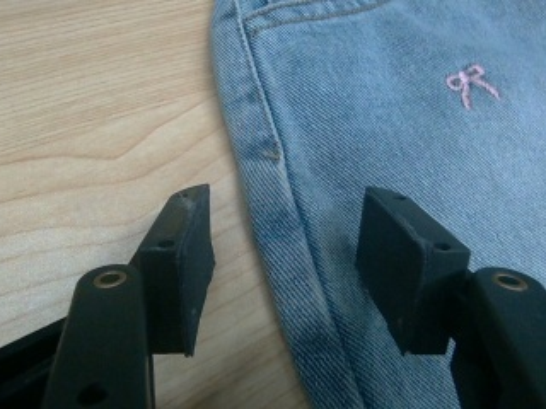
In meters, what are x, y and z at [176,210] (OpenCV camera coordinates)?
(-0.022, 0.001, 0.083)

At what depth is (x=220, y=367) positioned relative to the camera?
0.096 metres

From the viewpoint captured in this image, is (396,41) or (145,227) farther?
(396,41)

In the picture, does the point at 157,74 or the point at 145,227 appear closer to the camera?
the point at 145,227

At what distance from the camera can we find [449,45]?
0.553ft

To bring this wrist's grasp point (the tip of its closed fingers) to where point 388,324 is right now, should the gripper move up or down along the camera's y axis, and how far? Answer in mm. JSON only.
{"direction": "down", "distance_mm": 20}

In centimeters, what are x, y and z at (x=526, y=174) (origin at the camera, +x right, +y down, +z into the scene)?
(8.8, -1.0, 13.3)

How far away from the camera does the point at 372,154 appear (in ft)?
0.407

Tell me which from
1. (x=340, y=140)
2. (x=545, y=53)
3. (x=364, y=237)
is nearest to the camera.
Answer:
(x=364, y=237)

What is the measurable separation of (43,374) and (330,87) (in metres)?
0.124

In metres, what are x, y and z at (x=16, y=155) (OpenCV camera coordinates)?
(-0.085, -0.016, 0.117)

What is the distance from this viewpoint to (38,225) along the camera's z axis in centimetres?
10.7

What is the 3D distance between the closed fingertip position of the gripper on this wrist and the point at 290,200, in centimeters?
1.1

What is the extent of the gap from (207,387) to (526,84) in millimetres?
175

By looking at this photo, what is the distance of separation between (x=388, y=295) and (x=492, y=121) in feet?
0.329

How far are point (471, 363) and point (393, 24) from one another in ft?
0.489

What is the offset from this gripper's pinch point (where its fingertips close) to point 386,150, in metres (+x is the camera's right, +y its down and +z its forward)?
(0.035, -0.026, 0.013)

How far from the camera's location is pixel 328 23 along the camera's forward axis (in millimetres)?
160

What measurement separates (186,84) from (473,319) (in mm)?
120

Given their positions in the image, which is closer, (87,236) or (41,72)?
(87,236)

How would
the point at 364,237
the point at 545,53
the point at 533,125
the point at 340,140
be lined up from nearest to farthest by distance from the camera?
the point at 364,237 → the point at 340,140 → the point at 533,125 → the point at 545,53

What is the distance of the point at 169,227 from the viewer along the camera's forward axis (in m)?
0.076

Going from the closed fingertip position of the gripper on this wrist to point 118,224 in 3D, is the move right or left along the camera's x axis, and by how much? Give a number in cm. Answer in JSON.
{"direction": "left", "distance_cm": 5.0}

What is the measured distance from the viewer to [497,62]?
0.169 m

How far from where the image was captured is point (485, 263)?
0.109m

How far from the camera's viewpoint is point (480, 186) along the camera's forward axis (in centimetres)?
12.8
